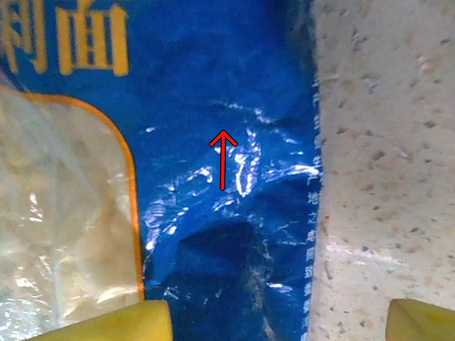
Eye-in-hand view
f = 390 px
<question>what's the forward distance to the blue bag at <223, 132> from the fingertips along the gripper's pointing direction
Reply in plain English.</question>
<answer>Close to 1.1cm.</answer>
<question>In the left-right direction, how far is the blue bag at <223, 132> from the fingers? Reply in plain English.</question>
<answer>Roughly 1.2cm left for the blue bag at <223, 132>.</answer>
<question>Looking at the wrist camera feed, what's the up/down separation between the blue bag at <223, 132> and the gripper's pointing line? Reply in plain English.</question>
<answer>Roughly 4.3cm up.</answer>
